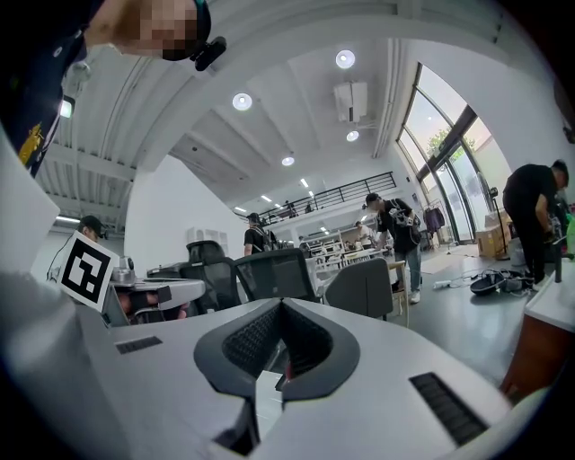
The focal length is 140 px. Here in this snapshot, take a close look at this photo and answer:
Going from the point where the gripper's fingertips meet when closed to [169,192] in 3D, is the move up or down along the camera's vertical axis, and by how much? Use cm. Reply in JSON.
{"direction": "up", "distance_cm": 78.4}

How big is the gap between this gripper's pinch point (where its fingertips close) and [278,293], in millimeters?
777

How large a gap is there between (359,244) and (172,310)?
13.965 ft

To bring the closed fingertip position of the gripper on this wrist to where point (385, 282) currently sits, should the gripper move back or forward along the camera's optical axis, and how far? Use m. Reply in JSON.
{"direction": "forward", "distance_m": 0.557}

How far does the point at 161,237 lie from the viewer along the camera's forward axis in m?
1.83

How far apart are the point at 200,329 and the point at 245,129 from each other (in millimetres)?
5108

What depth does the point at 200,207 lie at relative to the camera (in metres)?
2.77

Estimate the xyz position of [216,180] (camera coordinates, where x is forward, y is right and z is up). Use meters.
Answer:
(5.437, -3.043, 2.223)

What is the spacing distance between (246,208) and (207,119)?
413.0 cm

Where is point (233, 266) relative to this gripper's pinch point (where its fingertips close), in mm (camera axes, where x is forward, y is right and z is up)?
(722, -332, -179)

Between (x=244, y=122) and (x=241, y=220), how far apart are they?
3099 mm

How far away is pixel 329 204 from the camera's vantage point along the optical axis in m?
5.26

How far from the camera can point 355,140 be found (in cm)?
458.7

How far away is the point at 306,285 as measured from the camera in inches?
30.16

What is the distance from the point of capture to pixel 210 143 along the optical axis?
3756 mm

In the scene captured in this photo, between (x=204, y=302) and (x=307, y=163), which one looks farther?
(x=307, y=163)

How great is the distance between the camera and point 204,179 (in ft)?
16.35

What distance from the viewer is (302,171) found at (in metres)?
5.37

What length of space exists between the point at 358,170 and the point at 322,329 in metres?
6.12

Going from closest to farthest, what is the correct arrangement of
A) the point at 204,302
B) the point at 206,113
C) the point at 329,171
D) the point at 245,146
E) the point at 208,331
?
the point at 208,331 < the point at 204,302 < the point at 206,113 < the point at 245,146 < the point at 329,171

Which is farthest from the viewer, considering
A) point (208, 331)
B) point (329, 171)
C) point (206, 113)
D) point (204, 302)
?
point (329, 171)

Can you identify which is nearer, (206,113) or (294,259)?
(294,259)

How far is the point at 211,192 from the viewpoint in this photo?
10.394 feet

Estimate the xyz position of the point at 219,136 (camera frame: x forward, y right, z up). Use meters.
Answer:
(3.651, -2.155, 3.074)

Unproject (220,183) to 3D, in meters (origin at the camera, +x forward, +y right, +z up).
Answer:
(5.705, -2.991, 2.140)

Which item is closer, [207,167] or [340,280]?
[340,280]

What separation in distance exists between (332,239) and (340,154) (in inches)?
137.91
